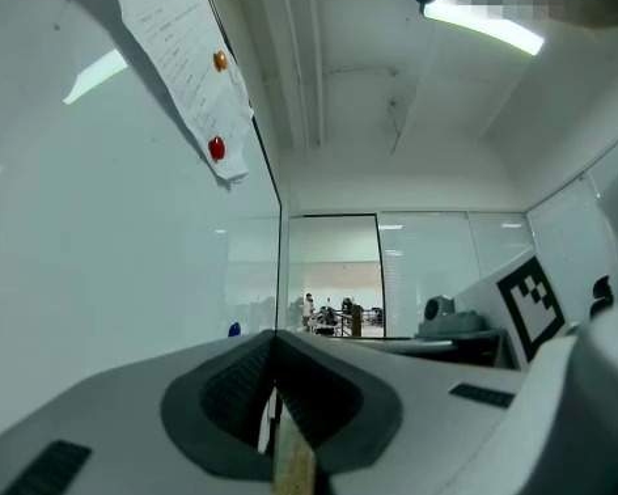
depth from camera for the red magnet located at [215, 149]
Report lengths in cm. About 20.3 centimeters.
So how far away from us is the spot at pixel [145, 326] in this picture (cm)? 10.6 centimeters from the camera.
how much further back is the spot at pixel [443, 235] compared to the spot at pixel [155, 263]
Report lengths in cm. Depth difference is 213.2 centimeters.
